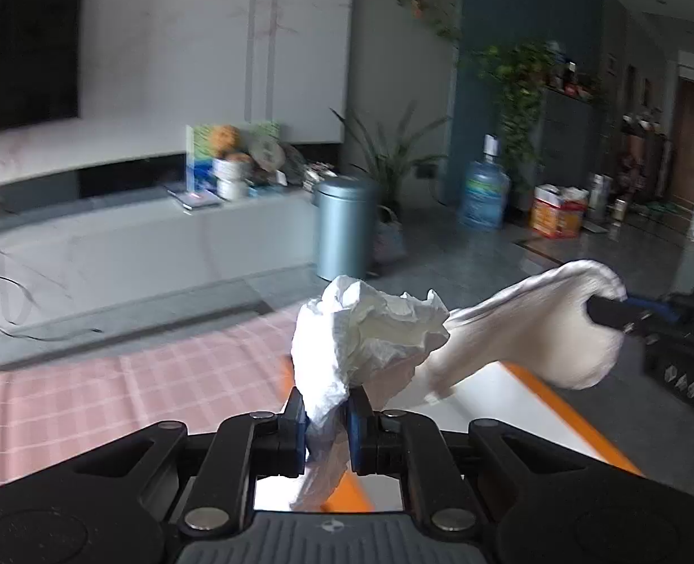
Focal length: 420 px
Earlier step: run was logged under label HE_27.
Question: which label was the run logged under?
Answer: HE_27

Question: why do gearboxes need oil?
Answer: Oil cuts friction and wear between the gear teeth and helps carry heat away.

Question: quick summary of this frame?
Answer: A black gripper holds crumpled fabric in a living room, with another gripper at the right and plants, a bin and a large water bottle in the background.

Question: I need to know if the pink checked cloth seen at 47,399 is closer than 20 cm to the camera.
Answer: No

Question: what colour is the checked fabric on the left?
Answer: pink

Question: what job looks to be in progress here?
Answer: A pale piece of fabric is being handled with two grippers.

